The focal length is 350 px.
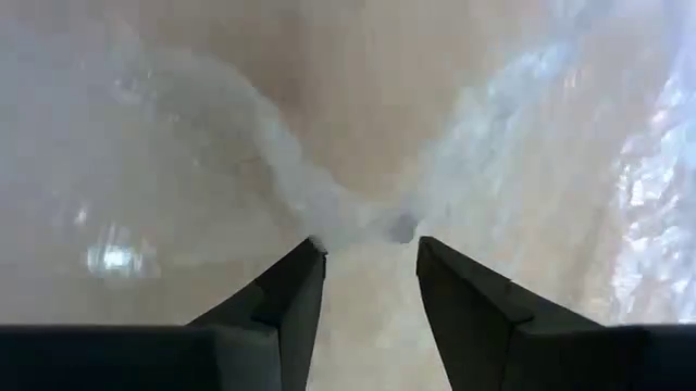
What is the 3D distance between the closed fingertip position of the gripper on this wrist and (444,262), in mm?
27

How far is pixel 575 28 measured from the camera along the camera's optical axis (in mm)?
112

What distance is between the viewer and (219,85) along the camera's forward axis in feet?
0.31

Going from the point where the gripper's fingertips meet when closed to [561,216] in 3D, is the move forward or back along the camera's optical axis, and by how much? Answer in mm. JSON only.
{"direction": "forward", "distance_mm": 36}

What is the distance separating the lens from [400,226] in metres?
0.13

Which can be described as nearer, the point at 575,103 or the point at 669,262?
the point at 575,103

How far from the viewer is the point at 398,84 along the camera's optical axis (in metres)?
0.10

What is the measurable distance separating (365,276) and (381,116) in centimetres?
6.0

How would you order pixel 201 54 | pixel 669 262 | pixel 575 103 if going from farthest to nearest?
pixel 669 262 → pixel 575 103 → pixel 201 54

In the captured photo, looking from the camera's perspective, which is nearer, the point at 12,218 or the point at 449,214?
the point at 12,218

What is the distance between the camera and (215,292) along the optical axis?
0.12 m

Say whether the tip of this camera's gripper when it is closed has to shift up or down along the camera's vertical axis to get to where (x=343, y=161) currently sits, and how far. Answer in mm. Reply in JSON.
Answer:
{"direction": "up", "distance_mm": 30}

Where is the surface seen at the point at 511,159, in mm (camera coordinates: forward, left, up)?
(127, -59, 14)

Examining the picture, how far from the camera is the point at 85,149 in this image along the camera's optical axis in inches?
3.61

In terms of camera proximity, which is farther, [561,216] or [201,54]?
[561,216]

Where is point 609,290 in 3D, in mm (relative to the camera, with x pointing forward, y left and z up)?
(175, -131, -47)

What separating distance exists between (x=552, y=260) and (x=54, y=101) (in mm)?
184

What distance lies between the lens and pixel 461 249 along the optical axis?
0.14 m

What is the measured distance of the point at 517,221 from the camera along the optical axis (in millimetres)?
140

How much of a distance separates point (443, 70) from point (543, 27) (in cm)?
3.6

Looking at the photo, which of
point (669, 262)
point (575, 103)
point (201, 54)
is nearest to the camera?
point (201, 54)

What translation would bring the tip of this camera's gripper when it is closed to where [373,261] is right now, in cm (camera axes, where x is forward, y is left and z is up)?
(2.1, 0.1, -0.5)

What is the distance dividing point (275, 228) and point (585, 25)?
0.394 ft

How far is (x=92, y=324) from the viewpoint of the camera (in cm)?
11.3

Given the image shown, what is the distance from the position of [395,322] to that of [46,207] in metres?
0.12

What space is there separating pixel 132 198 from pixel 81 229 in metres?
0.02

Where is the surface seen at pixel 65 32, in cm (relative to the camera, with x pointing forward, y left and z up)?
(8.1, 6.5, 3.8)
